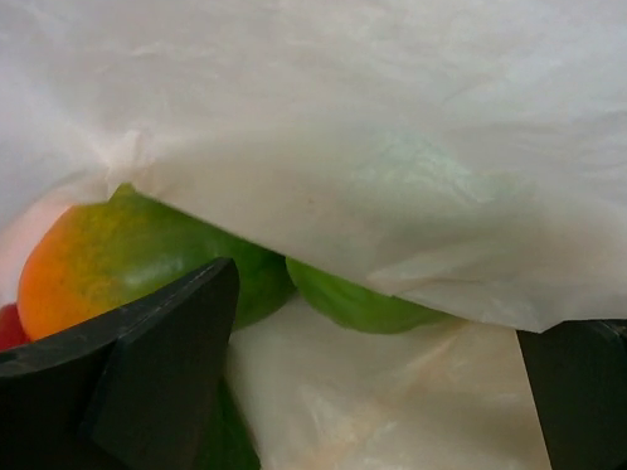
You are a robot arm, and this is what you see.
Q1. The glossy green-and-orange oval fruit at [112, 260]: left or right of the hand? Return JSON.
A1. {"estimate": "left"}

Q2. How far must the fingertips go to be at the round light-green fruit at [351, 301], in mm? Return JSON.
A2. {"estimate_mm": 14}

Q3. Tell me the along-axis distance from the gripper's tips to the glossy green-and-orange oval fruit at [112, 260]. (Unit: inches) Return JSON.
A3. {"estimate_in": 0.3}

